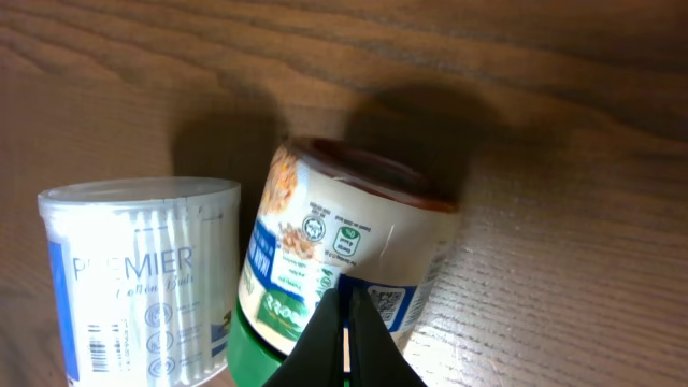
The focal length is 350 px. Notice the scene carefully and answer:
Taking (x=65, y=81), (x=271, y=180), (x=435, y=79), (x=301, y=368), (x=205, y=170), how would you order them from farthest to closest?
(x=65, y=81), (x=205, y=170), (x=435, y=79), (x=271, y=180), (x=301, y=368)

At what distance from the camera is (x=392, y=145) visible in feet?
0.501

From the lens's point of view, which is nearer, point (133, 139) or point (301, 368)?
point (301, 368)

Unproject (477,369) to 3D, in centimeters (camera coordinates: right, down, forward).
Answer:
(5.9, 7.6, 14.8)

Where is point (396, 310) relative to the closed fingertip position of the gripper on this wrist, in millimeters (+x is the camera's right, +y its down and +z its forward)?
(17, 1, 11)

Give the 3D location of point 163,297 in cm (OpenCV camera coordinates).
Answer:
(-6.8, 4.0, 13.3)

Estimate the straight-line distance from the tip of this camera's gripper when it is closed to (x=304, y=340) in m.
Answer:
0.027

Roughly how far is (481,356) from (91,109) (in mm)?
273

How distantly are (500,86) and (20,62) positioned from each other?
1.092 ft

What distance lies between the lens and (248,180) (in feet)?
0.610

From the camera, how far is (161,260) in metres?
0.132

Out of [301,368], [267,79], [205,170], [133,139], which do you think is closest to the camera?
[301,368]

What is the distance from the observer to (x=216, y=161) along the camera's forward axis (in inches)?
7.65

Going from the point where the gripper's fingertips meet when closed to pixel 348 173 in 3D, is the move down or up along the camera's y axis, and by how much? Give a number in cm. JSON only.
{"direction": "up", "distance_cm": 4.0}

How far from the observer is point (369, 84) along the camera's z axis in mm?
154

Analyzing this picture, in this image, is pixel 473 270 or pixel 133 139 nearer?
pixel 473 270

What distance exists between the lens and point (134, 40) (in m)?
0.210

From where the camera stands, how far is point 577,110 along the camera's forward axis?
124mm

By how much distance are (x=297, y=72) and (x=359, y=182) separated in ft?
0.306

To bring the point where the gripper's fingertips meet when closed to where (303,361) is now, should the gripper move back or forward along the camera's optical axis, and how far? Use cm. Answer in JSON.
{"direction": "back", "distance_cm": 3.3}

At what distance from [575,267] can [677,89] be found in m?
0.067

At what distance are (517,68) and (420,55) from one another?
3.7cm

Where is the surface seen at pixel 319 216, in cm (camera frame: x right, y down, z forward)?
(-0.6, 0.7, 9.7)

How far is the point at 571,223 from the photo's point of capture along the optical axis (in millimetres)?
129

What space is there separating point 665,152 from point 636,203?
1.9 cm

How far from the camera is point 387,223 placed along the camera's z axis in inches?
3.80

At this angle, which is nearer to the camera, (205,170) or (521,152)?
(521,152)
